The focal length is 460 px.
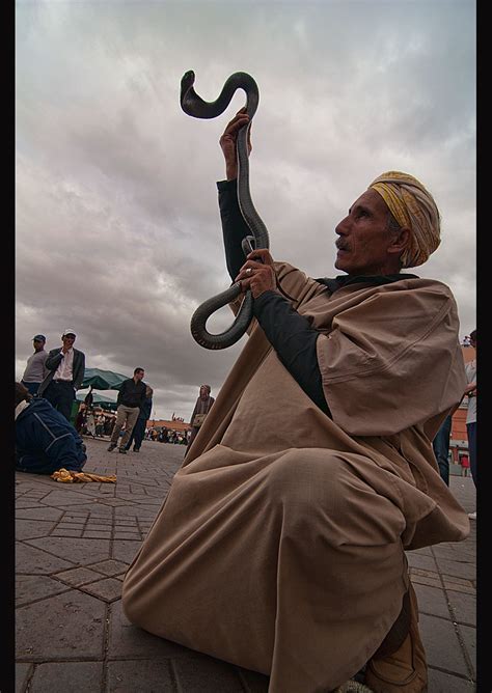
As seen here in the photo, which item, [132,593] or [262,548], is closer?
[262,548]

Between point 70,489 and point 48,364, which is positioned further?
point 48,364

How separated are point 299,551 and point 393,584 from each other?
0.39 m

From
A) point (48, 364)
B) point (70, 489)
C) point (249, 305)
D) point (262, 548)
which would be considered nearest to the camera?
point (262, 548)

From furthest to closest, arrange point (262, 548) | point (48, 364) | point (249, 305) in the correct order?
point (48, 364) → point (249, 305) → point (262, 548)

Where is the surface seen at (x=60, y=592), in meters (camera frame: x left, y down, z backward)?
(0.73, 0.97, -1.80)

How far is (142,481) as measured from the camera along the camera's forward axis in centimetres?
585

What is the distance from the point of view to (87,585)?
1.92 metres

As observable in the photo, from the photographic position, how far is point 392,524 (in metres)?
1.14

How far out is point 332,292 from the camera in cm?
177

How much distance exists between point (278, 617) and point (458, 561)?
9.49 feet

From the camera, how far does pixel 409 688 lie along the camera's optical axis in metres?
1.35

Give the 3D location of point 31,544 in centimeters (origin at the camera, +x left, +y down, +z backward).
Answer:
(112, 103, -239)

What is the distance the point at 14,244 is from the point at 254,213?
1.29 metres

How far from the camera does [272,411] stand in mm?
1420

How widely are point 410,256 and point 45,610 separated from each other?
1851 millimetres

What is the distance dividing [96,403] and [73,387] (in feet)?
51.0

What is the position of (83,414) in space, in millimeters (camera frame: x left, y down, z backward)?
(5042, 2110, -14211)

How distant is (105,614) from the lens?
1.64 metres

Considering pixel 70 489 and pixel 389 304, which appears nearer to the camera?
pixel 389 304

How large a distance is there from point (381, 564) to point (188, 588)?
1.78 feet

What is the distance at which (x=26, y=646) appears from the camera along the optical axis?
53.9 inches

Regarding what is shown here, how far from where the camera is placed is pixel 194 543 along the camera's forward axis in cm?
130
